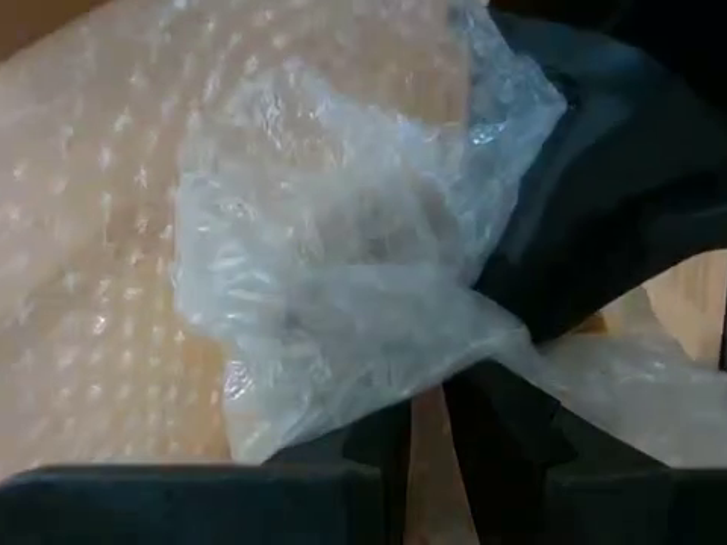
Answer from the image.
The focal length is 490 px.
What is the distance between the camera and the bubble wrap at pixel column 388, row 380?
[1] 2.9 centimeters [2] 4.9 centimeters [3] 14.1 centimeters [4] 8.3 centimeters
4

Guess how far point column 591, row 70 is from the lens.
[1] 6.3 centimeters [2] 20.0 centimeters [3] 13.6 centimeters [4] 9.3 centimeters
4

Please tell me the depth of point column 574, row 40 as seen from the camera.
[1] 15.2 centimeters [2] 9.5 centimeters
2

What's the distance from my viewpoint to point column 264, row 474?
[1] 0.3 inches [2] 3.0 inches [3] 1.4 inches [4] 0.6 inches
3

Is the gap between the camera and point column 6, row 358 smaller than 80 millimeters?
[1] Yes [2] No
2

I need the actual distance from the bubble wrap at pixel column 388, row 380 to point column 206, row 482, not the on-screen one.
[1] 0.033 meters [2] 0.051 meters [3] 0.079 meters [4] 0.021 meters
2

